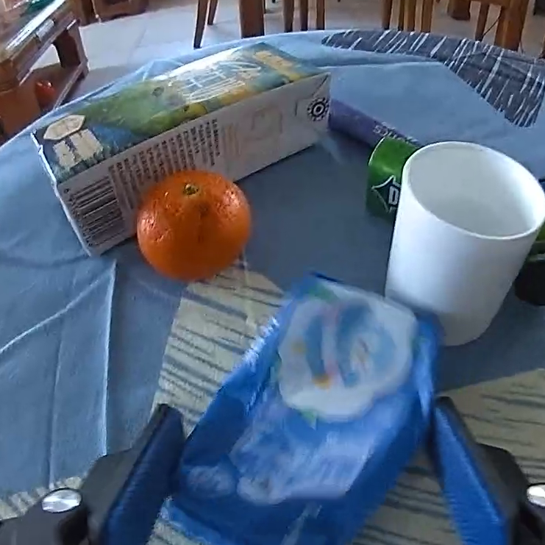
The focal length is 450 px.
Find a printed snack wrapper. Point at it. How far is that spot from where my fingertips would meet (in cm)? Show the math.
Where the fingertips would meet: pixel (304, 415), depth ≈ 13.1 cm
Printed snack wrapper: pixel (304, 438), depth ≈ 10.7 cm
Forward = object depth - fingertip depth = 10.7 - 13.1 = -2.4 cm
Right of the fingertips ≈ 0.0 cm
Down from the fingertips ≈ 0.0 cm
Straight-line distance = √(forward² + right² + down²) = √((-2.4)² + 0.0² + 0.0²) = 2.4 cm
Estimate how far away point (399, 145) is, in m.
0.159
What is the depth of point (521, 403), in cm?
12.7
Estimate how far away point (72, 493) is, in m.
0.074
